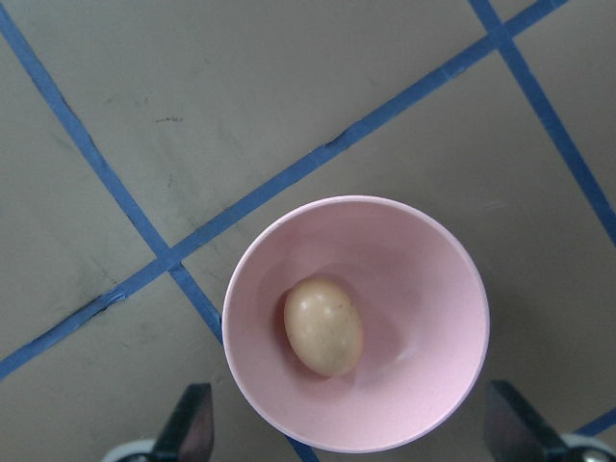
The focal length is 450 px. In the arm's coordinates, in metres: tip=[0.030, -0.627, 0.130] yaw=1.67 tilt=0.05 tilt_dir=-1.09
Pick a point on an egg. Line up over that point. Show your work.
Egg: at (324, 326)
Where the gripper would land: (339, 317)
Gap right in the image ≈ -0.009 m
Gap up in the image ≈ -0.005 m
Image right, in the arm's axes = (cos(yaw), sin(yaw)) = (cos(1.67), sin(1.67)) = (-0.099, 0.995)
Image up, in the arm's axes = (-sin(yaw), cos(yaw)) = (-0.995, -0.099)
Move = gap right × image right + gap up × image up = -0.009 × (-0.099, 0.995) + (-0.005) × (-0.995, -0.099) = (0.006, -0.008) m
Goal = tip + move = (0.030, -0.627) + (0.006, -0.008) = (0.036, -0.635) m
Length of the move = √(0.006² + (-0.008)²) = 0.010 m
Lined up to begin with (within 0.02 m)? 0.010 < 0.02, so yes
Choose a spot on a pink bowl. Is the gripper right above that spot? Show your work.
Pink bowl: at (452, 290)
Where the gripper would land: (339, 317)
Gap right in the image ≈ 0.060 m
Gap up in the image ≈ 0.016 m
Image right, in the arm's axes = (cos(yaw), sin(yaw)) = (cos(1.67), sin(1.67)) = (-0.099, 0.995)
Image up, in the arm's axes = (-sin(yaw), cos(yaw)) = (-0.995, -0.099)
Move = gap right × image right + gap up × image up = 0.060 × (-0.099, 0.995) + 0.016 × (-0.995, -0.099) = (-0.022, 0.058) m
Goal = tip + move = (0.030, -0.627) + (-0.022, 0.058) = (0.008, -0.569) m
Length of the move = √((-0.022)² + 0.058²) = 0.062 m
Lined up (within 0.02 m)? 0.062 ≥ 0.02, so no
